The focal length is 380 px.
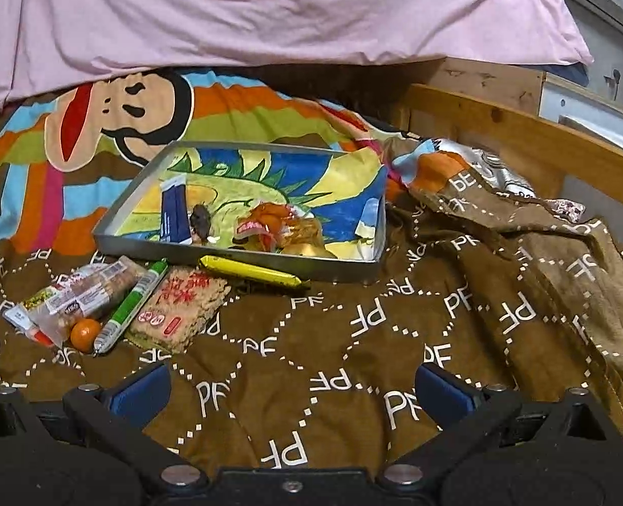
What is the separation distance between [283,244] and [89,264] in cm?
25.7

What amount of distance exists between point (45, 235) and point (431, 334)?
20.57 inches

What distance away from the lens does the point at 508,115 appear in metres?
0.486

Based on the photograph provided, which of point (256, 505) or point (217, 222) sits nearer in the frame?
point (256, 505)

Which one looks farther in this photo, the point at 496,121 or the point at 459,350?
the point at 496,121

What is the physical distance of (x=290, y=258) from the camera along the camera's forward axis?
397mm

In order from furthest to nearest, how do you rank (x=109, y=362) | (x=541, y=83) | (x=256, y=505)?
(x=541, y=83) > (x=109, y=362) > (x=256, y=505)

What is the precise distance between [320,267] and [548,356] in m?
0.241

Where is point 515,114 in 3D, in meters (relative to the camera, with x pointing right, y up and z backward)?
(0.298, 0.204, -0.470)

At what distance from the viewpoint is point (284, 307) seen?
357mm

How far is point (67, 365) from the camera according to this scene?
0.257 meters

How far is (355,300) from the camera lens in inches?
13.64

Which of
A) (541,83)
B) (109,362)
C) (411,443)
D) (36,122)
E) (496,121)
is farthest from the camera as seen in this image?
(36,122)

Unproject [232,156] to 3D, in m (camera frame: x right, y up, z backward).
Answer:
(-0.130, 0.163, -0.614)

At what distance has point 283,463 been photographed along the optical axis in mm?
217

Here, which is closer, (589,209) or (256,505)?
(256,505)

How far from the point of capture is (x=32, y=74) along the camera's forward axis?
2.163 ft

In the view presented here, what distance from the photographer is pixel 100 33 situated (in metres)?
0.672

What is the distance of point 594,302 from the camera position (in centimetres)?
23.6

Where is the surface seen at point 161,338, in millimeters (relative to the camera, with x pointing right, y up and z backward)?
(-136, -77, -321)

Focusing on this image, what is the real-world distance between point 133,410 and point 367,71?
1.027 meters

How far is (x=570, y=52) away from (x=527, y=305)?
69.0 centimetres

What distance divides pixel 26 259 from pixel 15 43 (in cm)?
72.2
